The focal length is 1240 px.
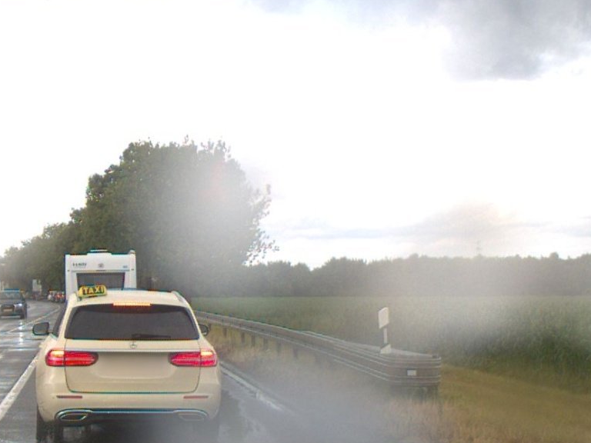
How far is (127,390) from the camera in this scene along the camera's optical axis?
11348 millimetres

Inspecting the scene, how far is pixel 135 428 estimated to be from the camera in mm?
11554

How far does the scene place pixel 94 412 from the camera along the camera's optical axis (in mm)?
11182

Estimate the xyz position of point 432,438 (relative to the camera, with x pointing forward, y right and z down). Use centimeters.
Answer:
(1244, 136, 206)

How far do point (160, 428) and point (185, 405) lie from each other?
1.03ft

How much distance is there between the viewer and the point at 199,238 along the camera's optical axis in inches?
2995

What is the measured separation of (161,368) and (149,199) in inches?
2543

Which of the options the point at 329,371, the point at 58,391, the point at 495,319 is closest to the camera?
the point at 58,391

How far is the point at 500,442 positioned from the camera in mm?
11870

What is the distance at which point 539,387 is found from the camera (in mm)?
27359

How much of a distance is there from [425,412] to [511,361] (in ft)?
63.1

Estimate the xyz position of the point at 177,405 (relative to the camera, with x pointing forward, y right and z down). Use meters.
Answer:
(11.33, -1.08, 1.62)

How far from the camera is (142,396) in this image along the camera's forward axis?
11.3m

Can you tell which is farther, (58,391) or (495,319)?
(495,319)

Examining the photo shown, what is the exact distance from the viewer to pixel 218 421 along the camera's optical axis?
1187 centimetres

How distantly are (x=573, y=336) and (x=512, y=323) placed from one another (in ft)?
16.8

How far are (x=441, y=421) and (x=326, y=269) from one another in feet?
10.9

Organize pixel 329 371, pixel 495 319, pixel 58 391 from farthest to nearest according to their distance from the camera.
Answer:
pixel 495 319 > pixel 329 371 > pixel 58 391

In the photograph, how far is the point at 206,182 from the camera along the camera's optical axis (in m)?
77.0

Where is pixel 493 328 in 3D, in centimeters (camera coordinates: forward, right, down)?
(3488, 543, 281)

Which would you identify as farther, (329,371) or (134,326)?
(329,371)

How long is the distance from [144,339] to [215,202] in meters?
67.3

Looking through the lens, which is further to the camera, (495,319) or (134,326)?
(495,319)
